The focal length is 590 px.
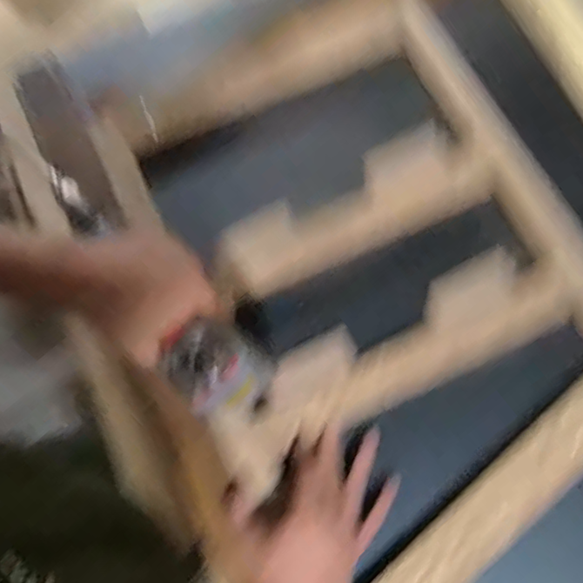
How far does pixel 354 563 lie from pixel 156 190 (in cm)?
39.7

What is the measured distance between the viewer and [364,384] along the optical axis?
526 millimetres

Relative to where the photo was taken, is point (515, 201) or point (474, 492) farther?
point (515, 201)

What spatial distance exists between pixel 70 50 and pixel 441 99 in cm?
42.5

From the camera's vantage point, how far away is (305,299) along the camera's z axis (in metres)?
0.559

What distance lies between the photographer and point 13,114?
2.242 ft

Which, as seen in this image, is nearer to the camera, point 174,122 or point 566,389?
point 566,389

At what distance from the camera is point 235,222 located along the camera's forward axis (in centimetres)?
58.5

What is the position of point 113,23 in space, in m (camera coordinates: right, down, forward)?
(-0.202, -0.309, 0.727)

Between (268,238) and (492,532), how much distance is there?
0.332 meters

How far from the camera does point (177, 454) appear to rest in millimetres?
551

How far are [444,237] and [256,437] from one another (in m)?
0.256

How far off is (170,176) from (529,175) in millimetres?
362

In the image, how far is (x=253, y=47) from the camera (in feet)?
2.214

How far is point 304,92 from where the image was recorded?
0.640 meters

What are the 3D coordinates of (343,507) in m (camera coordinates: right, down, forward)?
(0.044, 0.181, 0.487)

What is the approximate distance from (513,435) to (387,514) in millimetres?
132

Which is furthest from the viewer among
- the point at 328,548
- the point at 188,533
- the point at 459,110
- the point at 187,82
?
the point at 187,82

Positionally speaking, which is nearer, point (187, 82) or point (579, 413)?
point (579, 413)

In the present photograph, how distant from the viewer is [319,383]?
0.534 meters

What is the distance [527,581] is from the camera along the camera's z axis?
0.521 meters

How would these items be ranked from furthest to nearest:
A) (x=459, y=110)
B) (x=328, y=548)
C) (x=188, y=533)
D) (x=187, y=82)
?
1. (x=187, y=82)
2. (x=459, y=110)
3. (x=188, y=533)
4. (x=328, y=548)

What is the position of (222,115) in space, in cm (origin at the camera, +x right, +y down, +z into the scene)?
(-7.0, -18.5, 64.5)
